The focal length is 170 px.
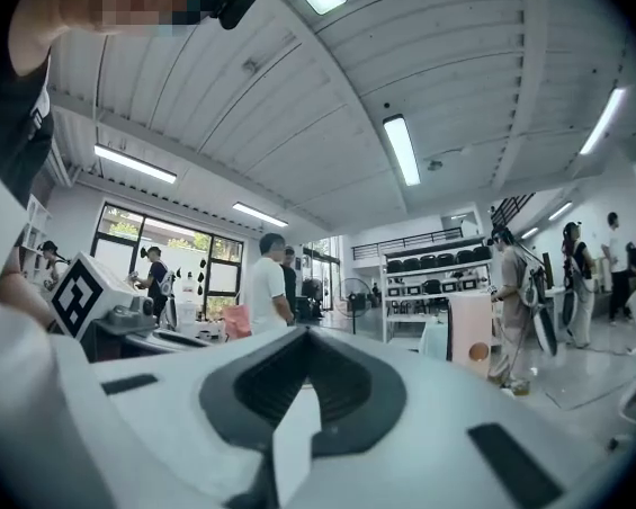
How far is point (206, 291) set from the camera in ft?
11.387

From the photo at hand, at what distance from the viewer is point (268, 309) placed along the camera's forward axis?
4.146ft

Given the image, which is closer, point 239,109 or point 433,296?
point 239,109

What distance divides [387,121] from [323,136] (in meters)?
0.812

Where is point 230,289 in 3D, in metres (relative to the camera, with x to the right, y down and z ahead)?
(-2.234, 0.926, 4.007)

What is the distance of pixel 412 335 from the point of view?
312.6 cm

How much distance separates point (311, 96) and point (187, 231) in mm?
3744

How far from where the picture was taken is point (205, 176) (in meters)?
2.246

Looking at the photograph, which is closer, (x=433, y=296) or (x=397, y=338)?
(x=433, y=296)

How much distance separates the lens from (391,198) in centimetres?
309.9

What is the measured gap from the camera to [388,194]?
116.71 inches

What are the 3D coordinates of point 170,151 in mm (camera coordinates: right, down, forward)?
(-1810, -1259, 1455)

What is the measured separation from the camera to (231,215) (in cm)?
362.3

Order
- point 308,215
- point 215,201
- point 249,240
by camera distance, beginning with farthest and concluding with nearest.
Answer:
point 249,240
point 308,215
point 215,201

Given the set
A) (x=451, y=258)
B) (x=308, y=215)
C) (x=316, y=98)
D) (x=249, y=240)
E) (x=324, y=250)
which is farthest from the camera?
(x=324, y=250)

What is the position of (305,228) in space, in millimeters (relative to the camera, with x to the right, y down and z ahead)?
(-333, -709, 4492)

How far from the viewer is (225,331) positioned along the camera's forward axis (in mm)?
3226

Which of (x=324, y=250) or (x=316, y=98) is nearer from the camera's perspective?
(x=316, y=98)

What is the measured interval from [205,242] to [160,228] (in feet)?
3.609

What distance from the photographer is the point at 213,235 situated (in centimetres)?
375.7

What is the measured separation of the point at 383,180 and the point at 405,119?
114.5 cm

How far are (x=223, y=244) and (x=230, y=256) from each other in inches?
13.52

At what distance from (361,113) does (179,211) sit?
3777mm
